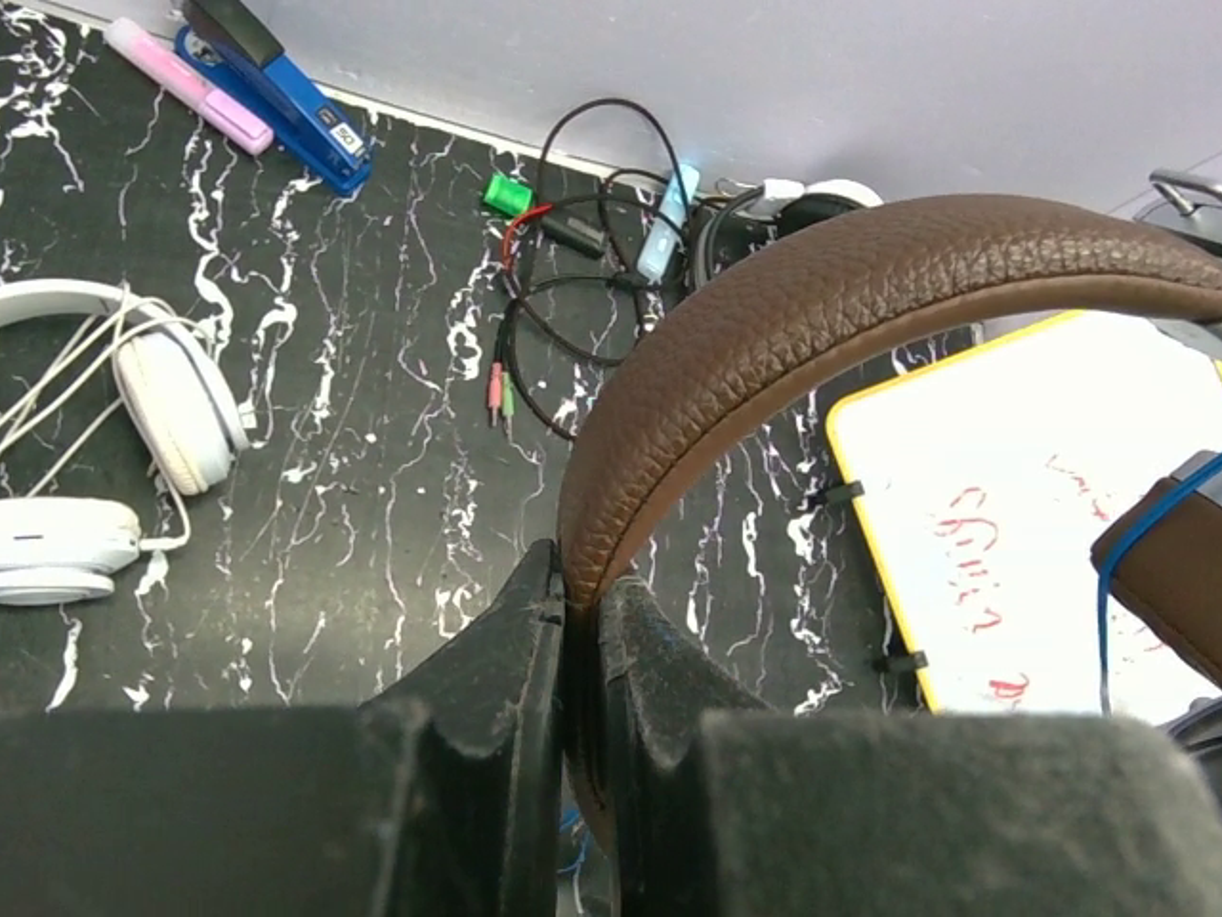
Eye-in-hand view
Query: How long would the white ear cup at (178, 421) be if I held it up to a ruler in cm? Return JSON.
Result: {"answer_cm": 8.8}
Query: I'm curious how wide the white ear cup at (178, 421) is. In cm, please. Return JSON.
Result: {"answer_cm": 4.0}
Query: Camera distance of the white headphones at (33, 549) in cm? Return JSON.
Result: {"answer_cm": 39.6}
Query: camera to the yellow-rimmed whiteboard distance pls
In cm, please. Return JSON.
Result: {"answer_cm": 65.1}
